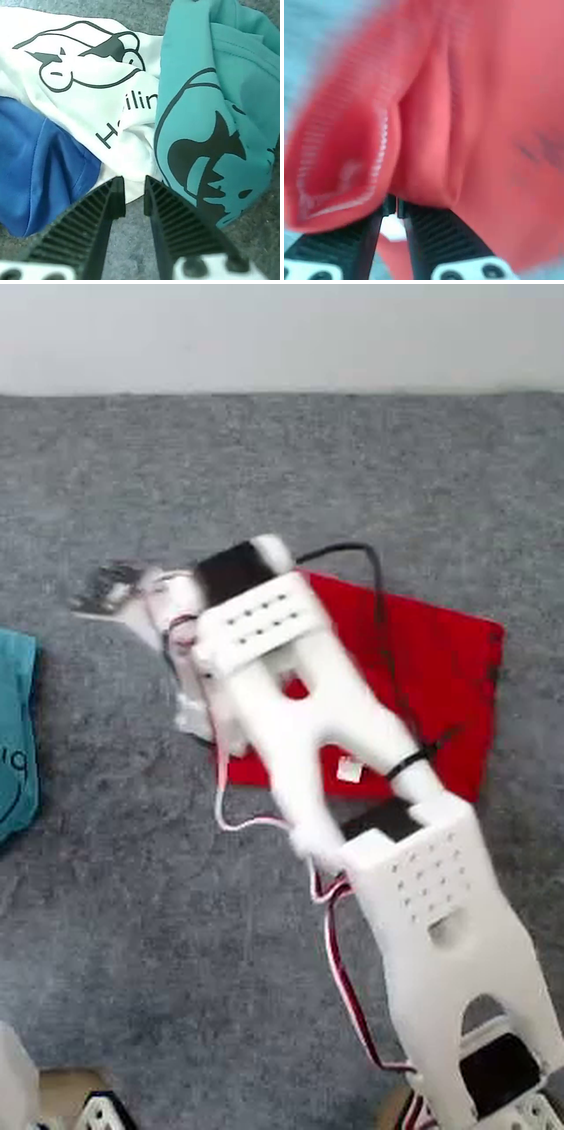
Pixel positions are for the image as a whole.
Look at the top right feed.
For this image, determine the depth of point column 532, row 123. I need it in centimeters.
13.5 cm
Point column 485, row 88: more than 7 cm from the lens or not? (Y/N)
Y
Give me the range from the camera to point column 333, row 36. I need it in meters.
0.118 m
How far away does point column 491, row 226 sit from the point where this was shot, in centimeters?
16.6 cm
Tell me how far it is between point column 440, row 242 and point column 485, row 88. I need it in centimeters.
7.3 cm
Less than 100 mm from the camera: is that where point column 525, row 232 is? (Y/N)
N
